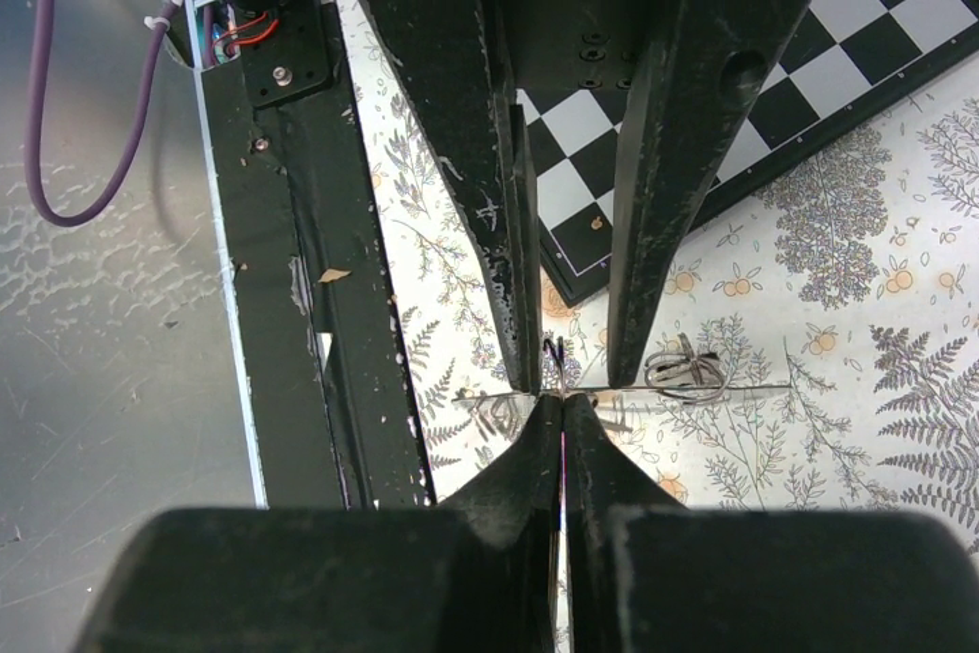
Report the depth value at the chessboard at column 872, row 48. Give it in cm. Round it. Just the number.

36

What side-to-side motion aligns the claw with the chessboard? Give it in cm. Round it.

19 right

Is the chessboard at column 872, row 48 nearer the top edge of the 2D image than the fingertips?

yes

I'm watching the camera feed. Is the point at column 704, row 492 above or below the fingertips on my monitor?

below

